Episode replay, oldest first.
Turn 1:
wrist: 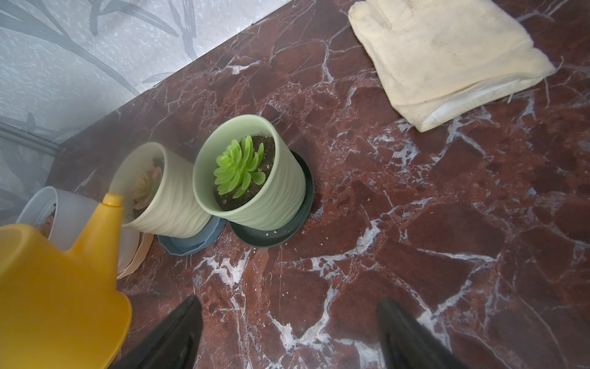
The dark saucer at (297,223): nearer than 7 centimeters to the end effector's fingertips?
No.
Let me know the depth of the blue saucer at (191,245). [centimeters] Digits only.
30.8
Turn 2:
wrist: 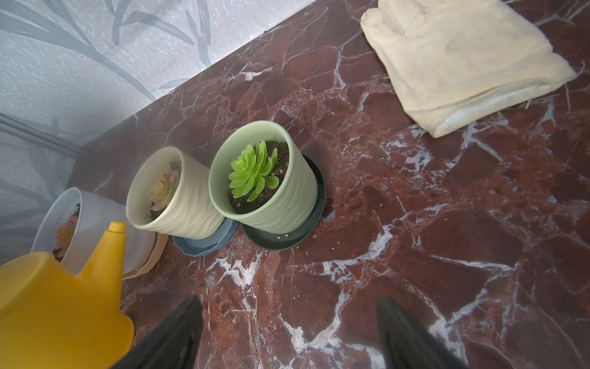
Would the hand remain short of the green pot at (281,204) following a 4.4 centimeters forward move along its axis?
Yes.
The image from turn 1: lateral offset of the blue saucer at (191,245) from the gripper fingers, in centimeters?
left 14.6
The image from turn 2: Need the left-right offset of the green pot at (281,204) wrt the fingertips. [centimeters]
left 0.8
